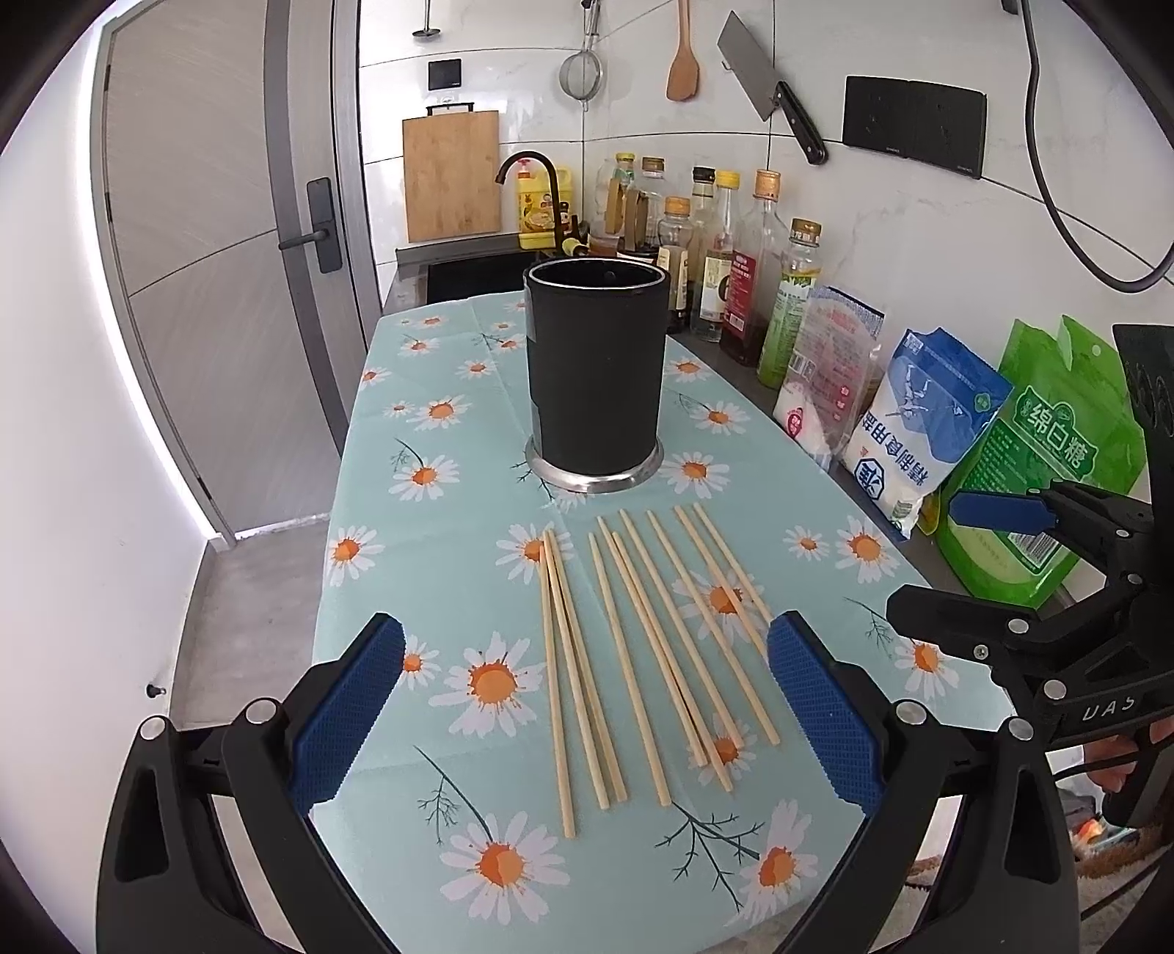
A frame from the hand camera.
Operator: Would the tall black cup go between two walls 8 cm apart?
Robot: no
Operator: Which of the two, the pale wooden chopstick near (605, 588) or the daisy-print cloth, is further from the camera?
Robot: the pale wooden chopstick
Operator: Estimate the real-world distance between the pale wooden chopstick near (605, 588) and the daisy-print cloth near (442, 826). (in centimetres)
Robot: 17.9 cm
